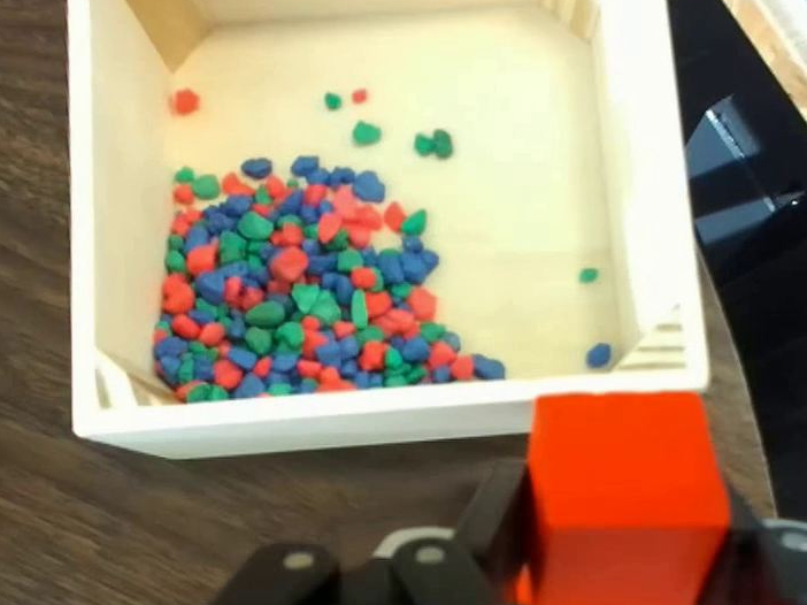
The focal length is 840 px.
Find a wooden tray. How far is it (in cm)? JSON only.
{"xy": [346, 423], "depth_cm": 18.7}
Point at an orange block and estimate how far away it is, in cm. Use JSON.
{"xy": [627, 460], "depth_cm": 14.7}
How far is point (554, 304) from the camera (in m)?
0.239
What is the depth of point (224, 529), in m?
0.234
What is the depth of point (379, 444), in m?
0.234
